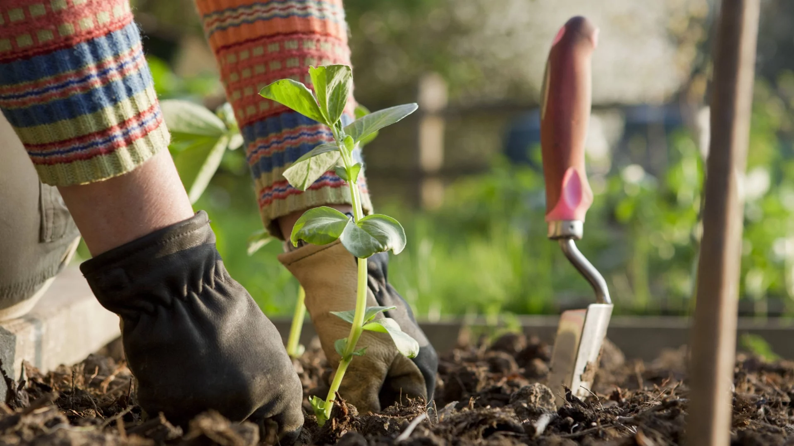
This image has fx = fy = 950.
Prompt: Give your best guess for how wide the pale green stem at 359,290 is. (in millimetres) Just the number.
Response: 6

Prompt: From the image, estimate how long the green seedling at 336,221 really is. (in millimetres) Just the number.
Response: 202

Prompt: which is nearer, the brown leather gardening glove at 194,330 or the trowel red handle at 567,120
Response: brown leather gardening glove

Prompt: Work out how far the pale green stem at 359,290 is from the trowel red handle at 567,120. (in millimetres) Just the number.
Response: 206

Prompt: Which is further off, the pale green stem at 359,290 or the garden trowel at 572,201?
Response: garden trowel

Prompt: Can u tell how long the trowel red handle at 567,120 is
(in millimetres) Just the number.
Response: 140

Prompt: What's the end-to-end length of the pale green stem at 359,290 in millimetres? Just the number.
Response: 169

